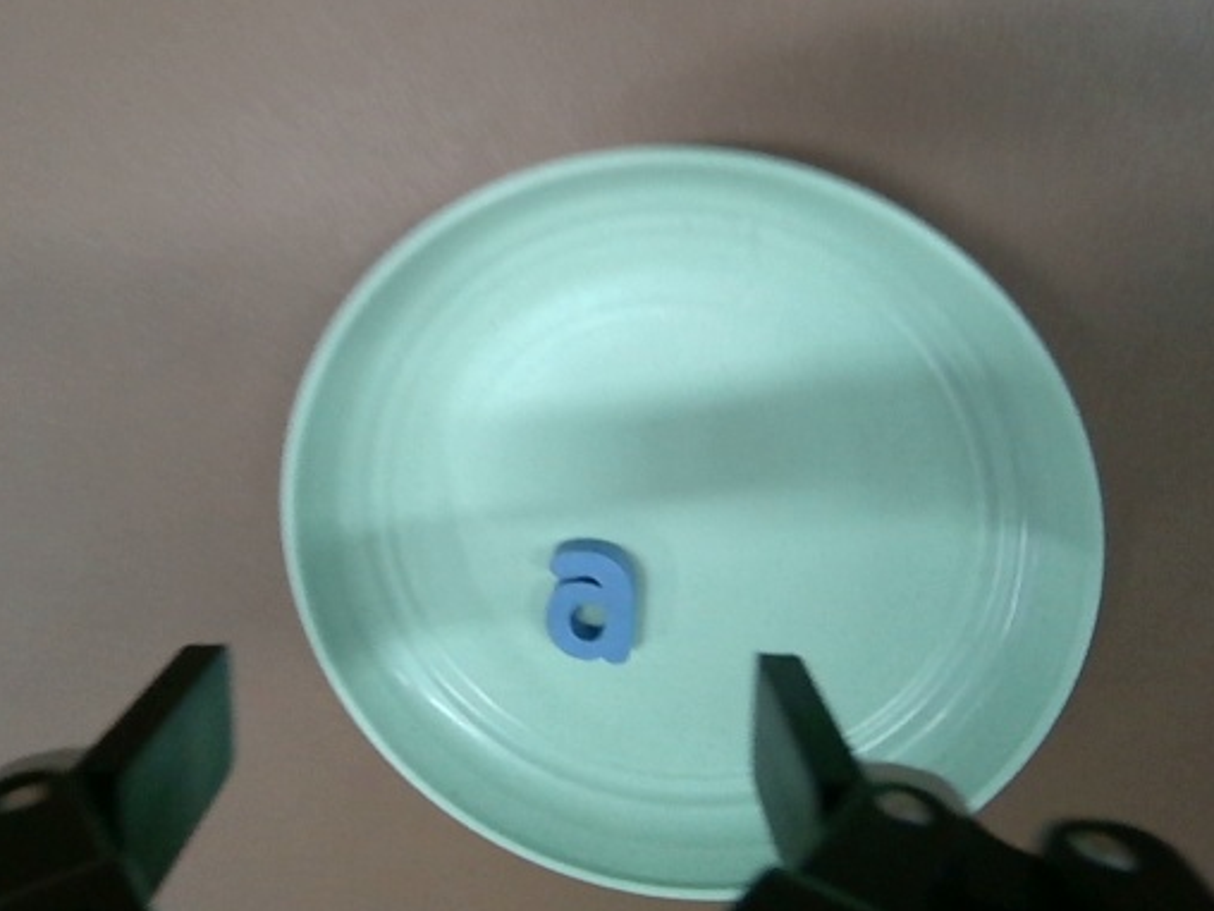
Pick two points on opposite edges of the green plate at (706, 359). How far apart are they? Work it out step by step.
Real span ~ 19.7 cm
Edges: (314, 645), (1059, 378)
Span in the image = sqrt((1059 - 314)**2 + (645 - 378)**2) = 791 px
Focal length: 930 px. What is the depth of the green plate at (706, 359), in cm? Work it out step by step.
Distance from the camera = focal length * real span / span in the image = 930 * 19.7 / 791 = 23.2 cm
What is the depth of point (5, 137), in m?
0.27
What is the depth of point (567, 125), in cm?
23.4
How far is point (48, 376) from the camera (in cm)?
28.1
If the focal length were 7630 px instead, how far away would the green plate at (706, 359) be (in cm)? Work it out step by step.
Distance from the camera = focal length * real span / span in the image = 7630 * 19.7 / 791 = 190.0 cm
